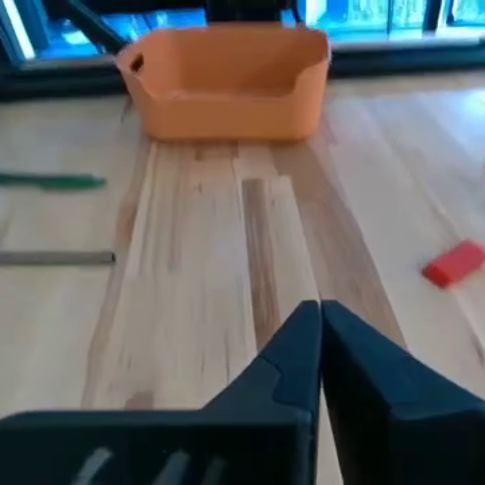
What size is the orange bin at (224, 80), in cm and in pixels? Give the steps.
True span: about 18.4 cm
Opposite edges: (124, 81), (325, 81)
Span in the image = 325 - 124 = 201 px
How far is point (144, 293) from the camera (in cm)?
29.3
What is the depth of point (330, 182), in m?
0.391
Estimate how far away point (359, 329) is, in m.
0.087
